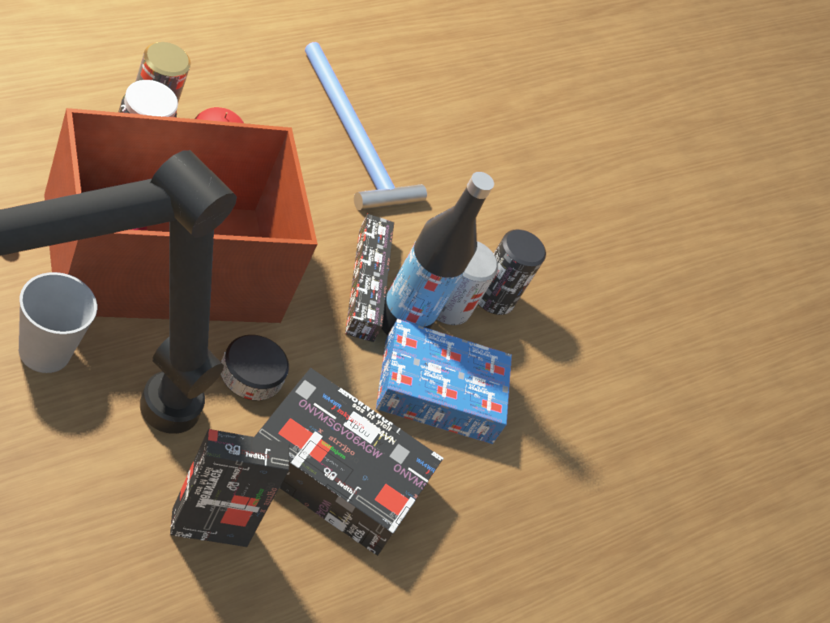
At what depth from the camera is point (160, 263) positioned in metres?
1.95

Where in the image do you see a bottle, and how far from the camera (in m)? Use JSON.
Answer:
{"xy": [437, 259], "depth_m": 2.028}

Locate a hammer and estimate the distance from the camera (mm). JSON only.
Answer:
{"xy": [362, 143], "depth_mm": 2338}

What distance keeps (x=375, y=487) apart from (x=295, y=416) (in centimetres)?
13.4

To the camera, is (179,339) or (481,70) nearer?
(179,339)

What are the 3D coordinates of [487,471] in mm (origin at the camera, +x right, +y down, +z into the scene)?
(96, 212, 2075)

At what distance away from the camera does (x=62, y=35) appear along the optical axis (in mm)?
2290

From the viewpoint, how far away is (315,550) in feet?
6.27

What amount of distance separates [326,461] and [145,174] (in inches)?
18.88

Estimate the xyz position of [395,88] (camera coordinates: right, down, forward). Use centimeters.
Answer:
(-3.1, -35.3, 247.4)

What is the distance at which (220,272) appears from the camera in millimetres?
1988

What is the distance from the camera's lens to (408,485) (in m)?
1.94

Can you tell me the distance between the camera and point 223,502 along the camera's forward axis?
1.80 meters

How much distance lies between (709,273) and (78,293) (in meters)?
1.04

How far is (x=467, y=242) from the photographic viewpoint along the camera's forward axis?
2.02m

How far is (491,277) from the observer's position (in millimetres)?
2143

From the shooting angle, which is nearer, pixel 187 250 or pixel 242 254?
pixel 187 250

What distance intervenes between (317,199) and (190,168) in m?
0.76

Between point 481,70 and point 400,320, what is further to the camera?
point 481,70
